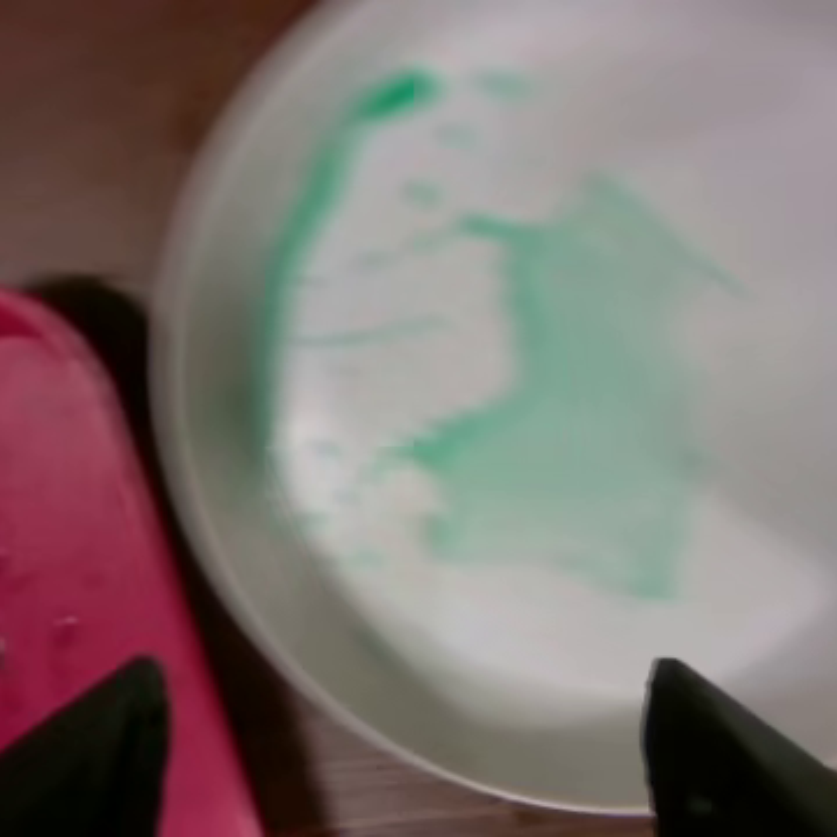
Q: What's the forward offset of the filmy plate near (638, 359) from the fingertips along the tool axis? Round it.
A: 10 cm
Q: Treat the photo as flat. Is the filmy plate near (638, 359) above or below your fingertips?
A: above
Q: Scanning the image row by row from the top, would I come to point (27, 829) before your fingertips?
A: no
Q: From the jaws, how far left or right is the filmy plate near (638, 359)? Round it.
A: right 5 cm
